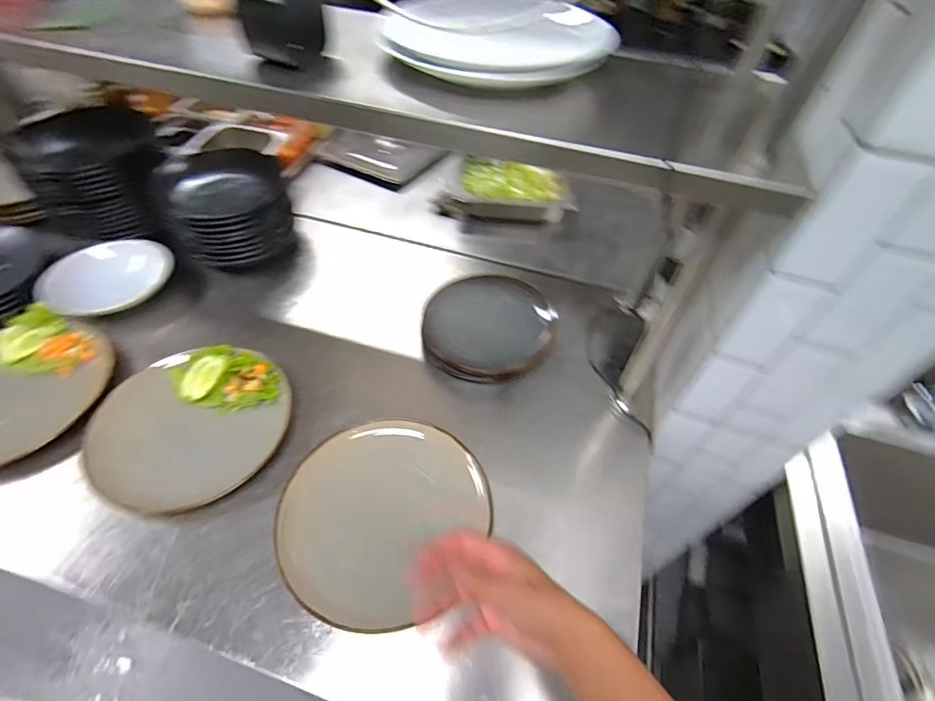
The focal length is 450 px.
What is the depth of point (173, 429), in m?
0.628
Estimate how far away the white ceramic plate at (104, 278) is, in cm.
80.0
